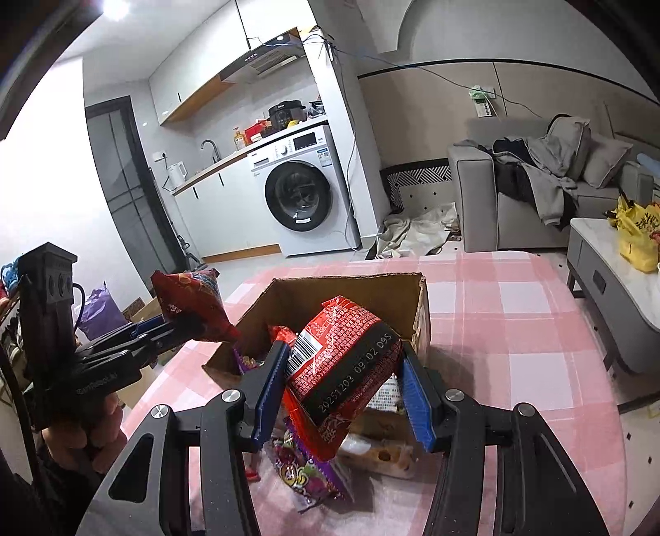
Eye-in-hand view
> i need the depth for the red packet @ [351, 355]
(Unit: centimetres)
Approximately 10.2 centimetres.
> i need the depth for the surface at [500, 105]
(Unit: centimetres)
Approximately 136.9 centimetres.
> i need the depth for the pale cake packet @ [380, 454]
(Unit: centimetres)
Approximately 15.6 centimetres.
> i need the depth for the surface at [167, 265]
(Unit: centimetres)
Approximately 241.6 centimetres.
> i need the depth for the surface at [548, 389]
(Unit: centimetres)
Approximately 21.2 centimetres.
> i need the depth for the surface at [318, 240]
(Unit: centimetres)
Approximately 202.8 centimetres.
